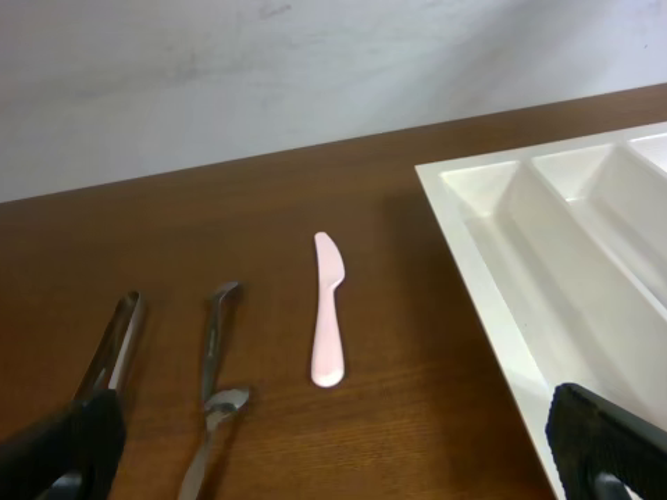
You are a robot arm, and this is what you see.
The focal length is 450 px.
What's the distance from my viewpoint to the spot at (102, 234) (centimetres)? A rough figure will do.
51 centimetres
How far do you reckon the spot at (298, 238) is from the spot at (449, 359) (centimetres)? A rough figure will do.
20 centimetres
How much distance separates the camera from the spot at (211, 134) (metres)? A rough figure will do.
0.60 metres
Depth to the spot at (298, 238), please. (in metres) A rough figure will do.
0.44 metres
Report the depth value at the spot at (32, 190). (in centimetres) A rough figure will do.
63 centimetres
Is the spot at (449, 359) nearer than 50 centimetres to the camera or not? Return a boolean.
true
